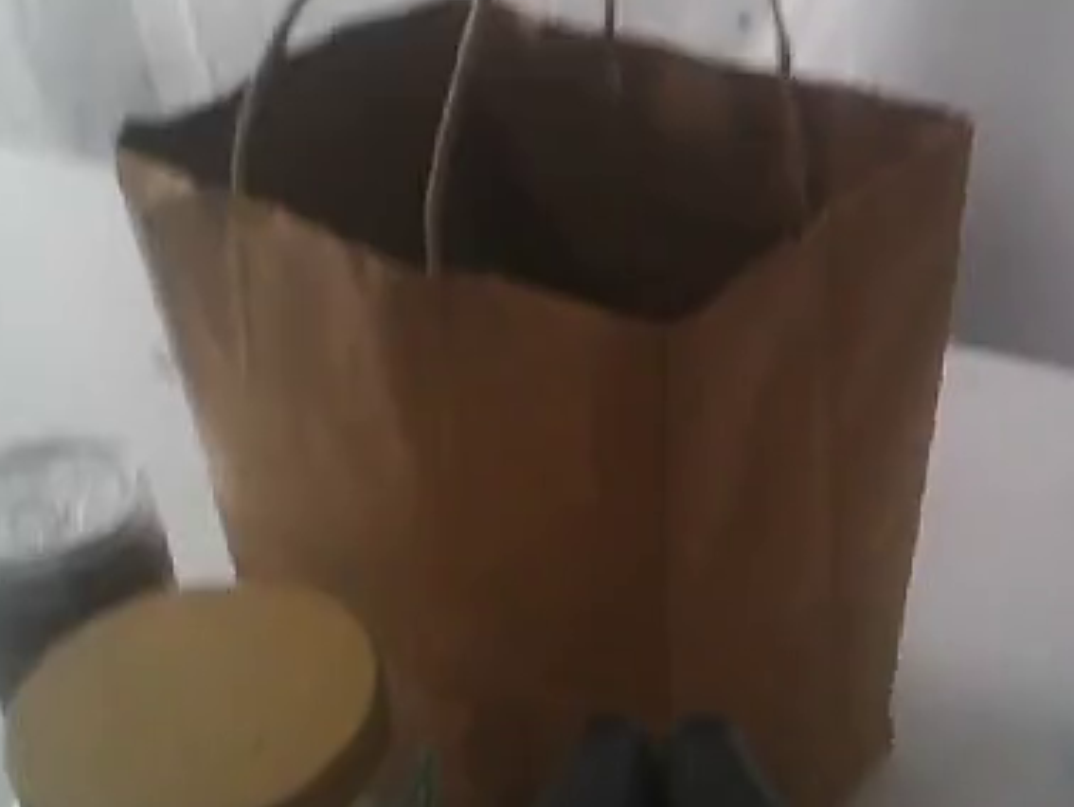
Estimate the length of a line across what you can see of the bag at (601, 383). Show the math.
True size ≈ 23.1 cm
Edges: (170, 321), (929, 430)
Apparent size = √((929 - 170)² + (430 - 321)²) = 767 px
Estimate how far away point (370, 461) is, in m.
0.385
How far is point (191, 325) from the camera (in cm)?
41.2
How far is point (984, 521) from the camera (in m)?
0.687
